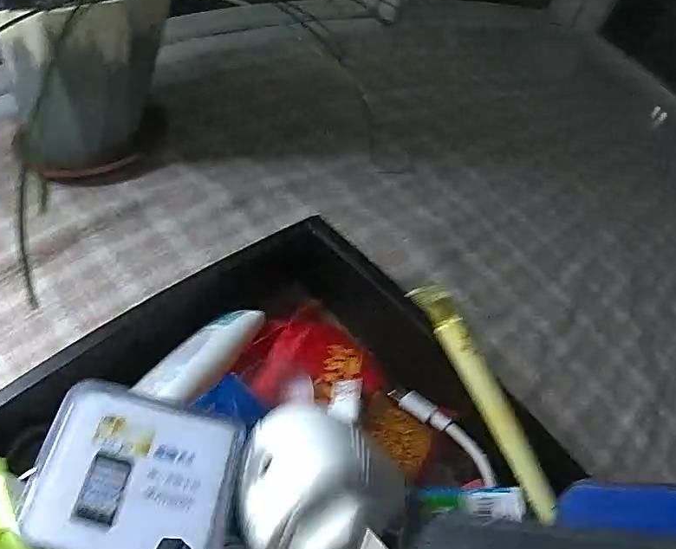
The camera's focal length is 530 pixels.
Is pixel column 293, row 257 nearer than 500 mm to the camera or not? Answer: yep
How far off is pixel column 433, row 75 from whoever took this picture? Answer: roughly 650 mm
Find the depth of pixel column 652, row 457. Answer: roughly 334 mm
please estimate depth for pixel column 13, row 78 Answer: roughly 316 mm
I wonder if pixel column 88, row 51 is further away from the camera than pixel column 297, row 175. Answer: nope
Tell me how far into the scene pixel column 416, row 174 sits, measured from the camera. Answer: roughly 477 mm
